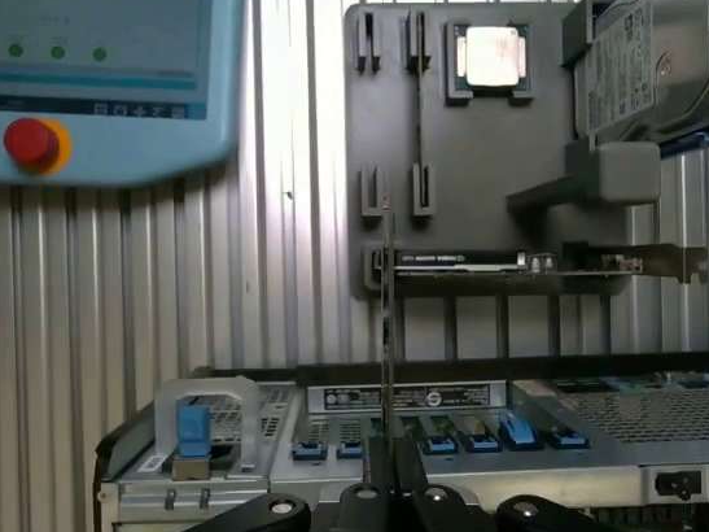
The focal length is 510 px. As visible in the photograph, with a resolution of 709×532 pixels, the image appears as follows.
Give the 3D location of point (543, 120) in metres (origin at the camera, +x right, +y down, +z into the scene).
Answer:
(0.141, -0.109, 0.378)

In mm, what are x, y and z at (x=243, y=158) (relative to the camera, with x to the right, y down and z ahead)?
(-83, -80, 379)

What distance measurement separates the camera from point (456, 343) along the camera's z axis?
38.6cm

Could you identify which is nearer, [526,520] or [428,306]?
[526,520]

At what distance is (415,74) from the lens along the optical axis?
1.232 feet

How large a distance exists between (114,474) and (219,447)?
4.7cm

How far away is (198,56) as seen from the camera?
34.4 cm

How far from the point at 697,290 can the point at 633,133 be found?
167 mm

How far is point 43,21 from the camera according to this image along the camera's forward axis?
1.120ft

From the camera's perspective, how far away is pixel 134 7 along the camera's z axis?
1.128ft

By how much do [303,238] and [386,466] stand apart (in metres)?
0.27

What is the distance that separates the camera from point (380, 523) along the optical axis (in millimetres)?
96

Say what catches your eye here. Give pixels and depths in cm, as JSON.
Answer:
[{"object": "grey parts fixture", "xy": [506, 151], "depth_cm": 37.8}, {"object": "expansion card", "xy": [519, 269], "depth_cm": 30.5}, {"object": "teach pendant", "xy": [92, 100], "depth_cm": 34.0}, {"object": "hard drive", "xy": [661, 53], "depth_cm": 27.4}, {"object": "CPU", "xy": [491, 56], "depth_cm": 36.3}, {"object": "open computer case", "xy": [454, 397], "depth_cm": 37.0}]

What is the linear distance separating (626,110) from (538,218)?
97mm

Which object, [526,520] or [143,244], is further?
[143,244]

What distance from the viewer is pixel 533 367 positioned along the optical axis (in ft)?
1.23

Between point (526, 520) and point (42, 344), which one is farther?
point (42, 344)

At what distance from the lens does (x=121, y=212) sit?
38.0 centimetres
